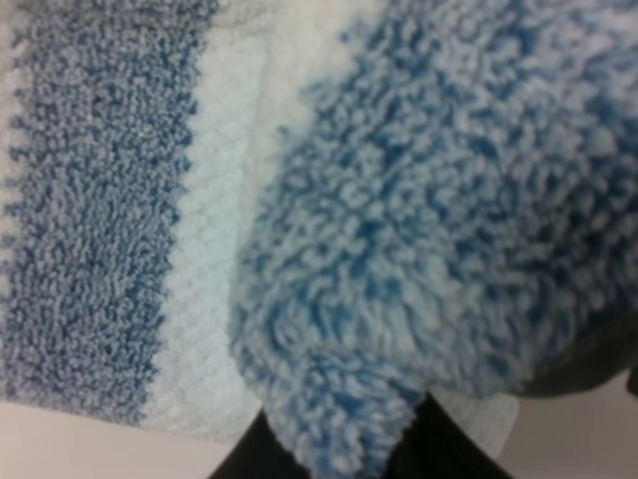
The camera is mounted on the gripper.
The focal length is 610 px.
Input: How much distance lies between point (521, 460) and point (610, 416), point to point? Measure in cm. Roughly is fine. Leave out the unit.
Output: 4
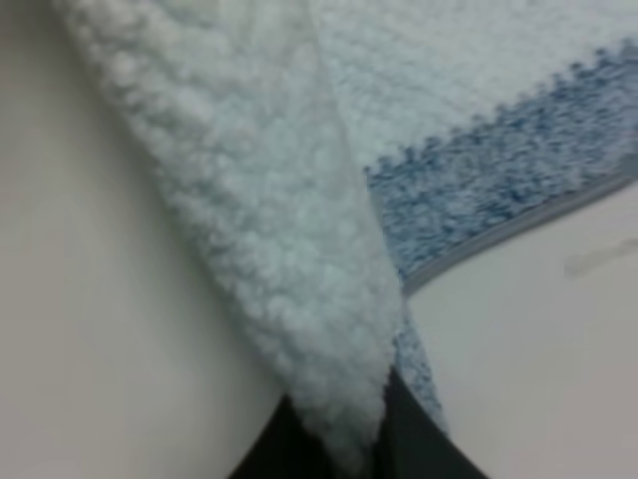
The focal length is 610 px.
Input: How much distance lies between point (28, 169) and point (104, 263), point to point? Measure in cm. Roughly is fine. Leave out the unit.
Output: 4
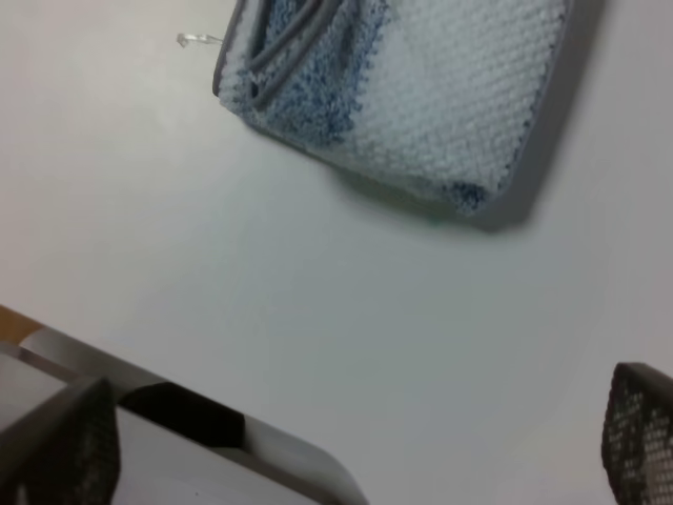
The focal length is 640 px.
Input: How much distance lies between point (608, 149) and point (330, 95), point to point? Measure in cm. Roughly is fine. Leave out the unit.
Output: 18
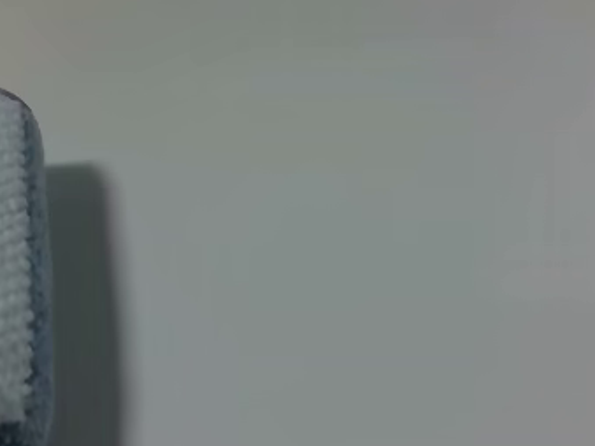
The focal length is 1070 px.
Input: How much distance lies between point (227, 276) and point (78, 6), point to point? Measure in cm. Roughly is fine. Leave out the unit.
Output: 21
